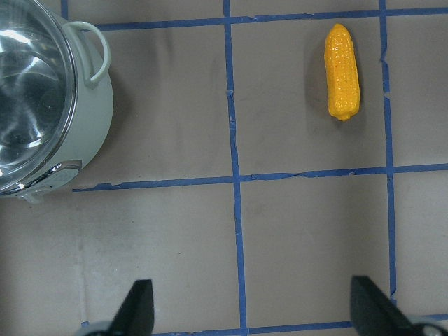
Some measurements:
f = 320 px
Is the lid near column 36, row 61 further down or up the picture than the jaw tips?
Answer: Up.
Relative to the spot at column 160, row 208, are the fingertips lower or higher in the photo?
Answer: Lower.
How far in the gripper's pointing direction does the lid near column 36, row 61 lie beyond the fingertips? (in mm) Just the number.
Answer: 247
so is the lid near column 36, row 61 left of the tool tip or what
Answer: Yes.
